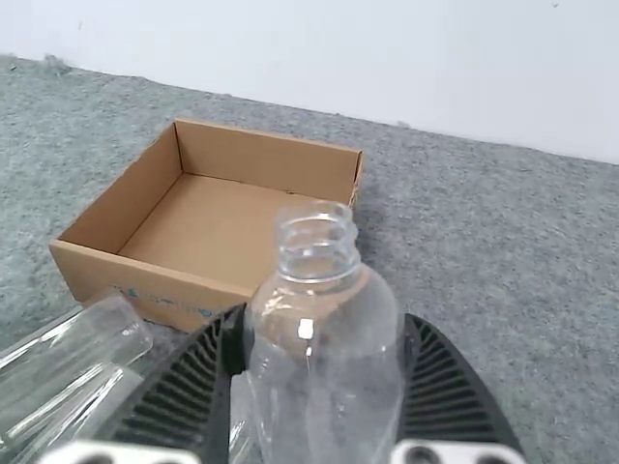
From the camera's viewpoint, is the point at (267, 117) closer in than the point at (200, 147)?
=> no
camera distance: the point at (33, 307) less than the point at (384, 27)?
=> yes
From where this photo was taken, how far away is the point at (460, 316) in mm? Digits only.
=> 359
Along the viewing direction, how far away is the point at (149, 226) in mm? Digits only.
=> 406
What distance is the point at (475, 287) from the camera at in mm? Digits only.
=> 381
